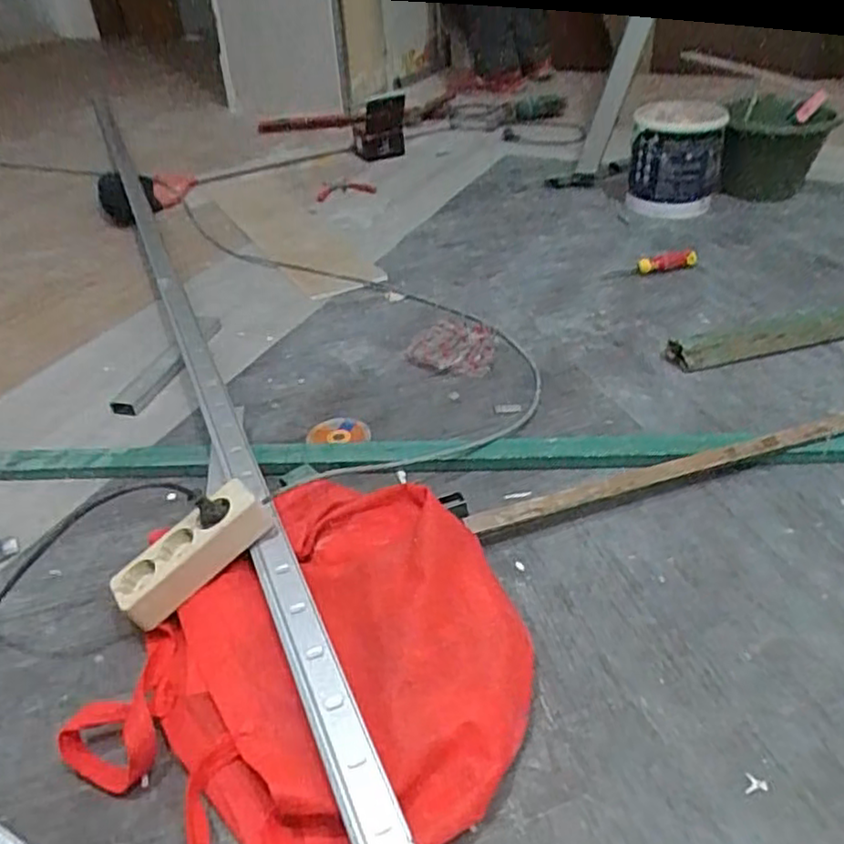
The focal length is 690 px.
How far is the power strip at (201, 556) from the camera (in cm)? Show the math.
Edge pixels: (121, 611), (256, 496)
Physical span ≈ 17.0 cm
Span in the image = sqrt((256 - 121)^2 + (611 - 496)^2) = 177 px
Depth = focal length * physical span / span in the image = 690 * 17.0 / 177 = 66.3 cm
